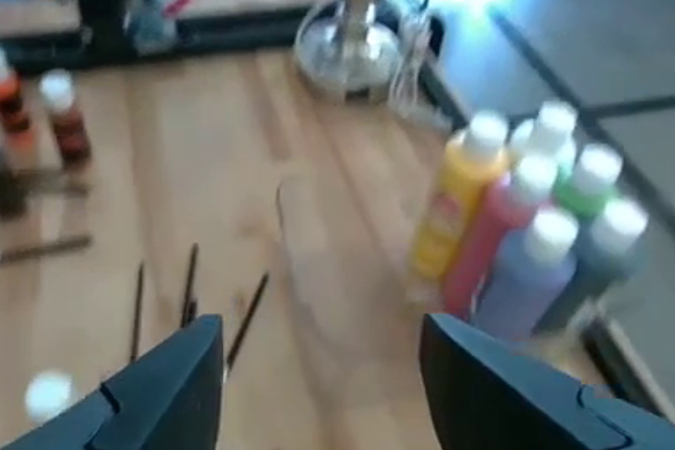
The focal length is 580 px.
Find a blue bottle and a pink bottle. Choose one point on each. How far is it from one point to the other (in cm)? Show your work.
Blue bottle: at (534, 266), depth ≈ 36.7 cm
Pink bottle: at (518, 195), depth ≈ 39.4 cm
Difference in the image plane ≈ 4.8 cm
Depth difference = 39.4 - 36.7 = 2.7 cm
Total distance = sqrt(difference in the image plane^2 + depth difference^2) = sqrt(4.8^2 + 2.7^2) = 5.5 cm
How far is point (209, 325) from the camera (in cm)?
10.1
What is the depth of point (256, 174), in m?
0.61
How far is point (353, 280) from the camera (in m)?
0.53
